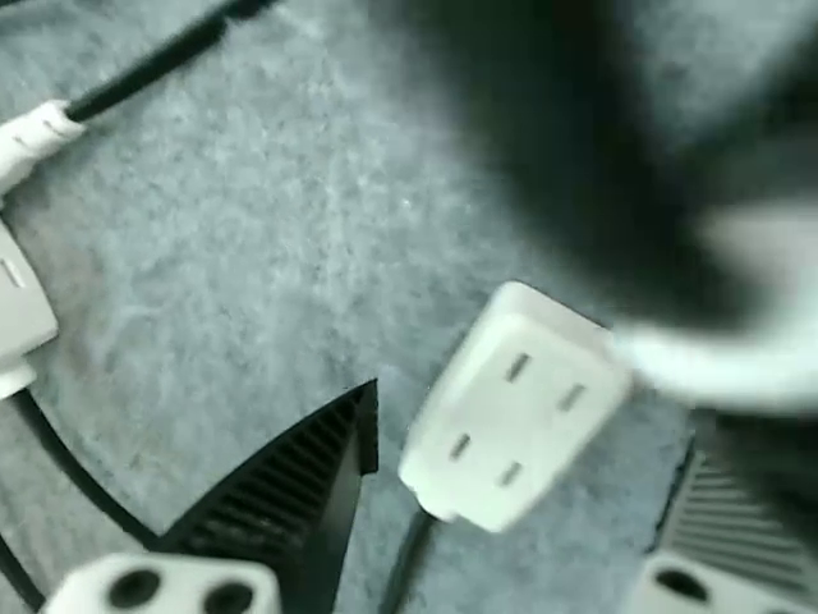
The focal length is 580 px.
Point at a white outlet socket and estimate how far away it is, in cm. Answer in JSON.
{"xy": [511, 404], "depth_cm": 11.1}
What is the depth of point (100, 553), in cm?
17.3
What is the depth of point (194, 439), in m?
0.151
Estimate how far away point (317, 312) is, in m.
0.132
